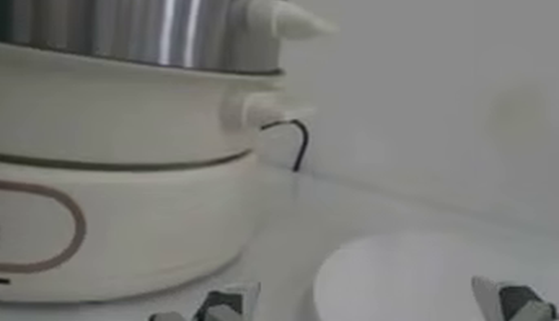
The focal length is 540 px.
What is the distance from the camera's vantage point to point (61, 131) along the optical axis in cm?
29.5

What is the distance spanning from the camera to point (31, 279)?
1.014 feet

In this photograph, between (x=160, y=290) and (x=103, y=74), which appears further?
(x=160, y=290)

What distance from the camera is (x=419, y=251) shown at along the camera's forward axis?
0.451m

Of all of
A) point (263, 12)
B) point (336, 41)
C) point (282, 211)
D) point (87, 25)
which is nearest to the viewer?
point (87, 25)

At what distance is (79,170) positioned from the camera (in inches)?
12.05

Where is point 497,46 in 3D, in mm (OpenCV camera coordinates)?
(249, -130, 592)

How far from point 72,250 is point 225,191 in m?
0.100

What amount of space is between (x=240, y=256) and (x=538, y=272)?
0.904 ft

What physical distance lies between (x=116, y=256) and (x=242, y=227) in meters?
0.105

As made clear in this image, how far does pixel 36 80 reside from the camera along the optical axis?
11.10 inches

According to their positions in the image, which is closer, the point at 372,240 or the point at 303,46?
the point at 372,240

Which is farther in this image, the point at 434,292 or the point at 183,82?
the point at 434,292

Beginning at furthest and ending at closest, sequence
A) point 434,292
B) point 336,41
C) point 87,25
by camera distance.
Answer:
point 336,41, point 434,292, point 87,25

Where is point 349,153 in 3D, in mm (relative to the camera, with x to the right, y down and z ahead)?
(88, -8, 663)

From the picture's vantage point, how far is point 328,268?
39.0 cm

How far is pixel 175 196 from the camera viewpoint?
334 millimetres

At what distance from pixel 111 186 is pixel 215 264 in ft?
0.344

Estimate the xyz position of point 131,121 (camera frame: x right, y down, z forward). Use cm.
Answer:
(-7.9, -2.1, 30.6)

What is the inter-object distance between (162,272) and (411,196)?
1.260 ft

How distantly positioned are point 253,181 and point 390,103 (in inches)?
11.35

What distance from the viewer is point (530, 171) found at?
23.74 inches

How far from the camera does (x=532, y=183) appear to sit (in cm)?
60.5
